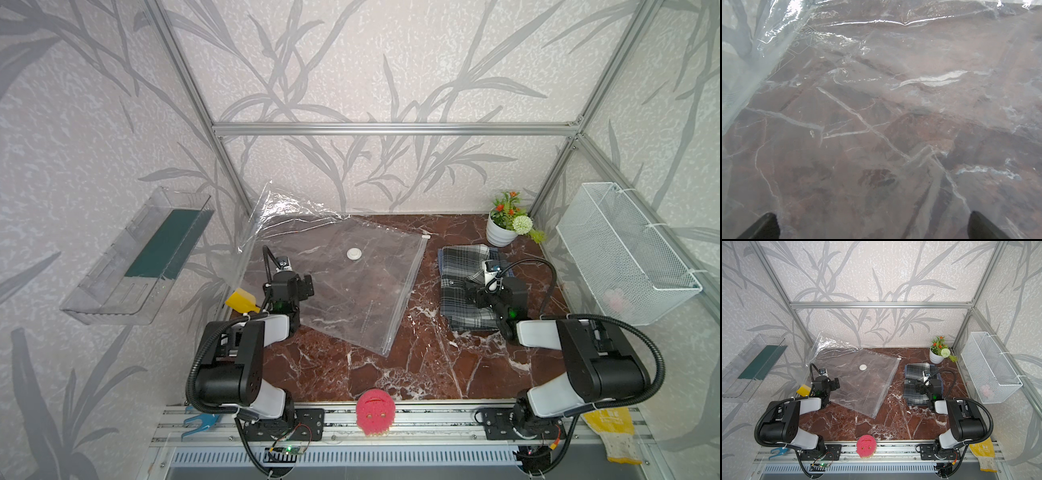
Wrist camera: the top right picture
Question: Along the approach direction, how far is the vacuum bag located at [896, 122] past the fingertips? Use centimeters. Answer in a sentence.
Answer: The forward offset of the vacuum bag located at [896, 122] from the gripper's fingertips along the tool axis is 11.6 centimeters.

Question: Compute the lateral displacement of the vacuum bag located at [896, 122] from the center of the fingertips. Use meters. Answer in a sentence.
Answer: To be in line with the vacuum bag located at [896, 122], the fingertips should slide 0.025 meters right.

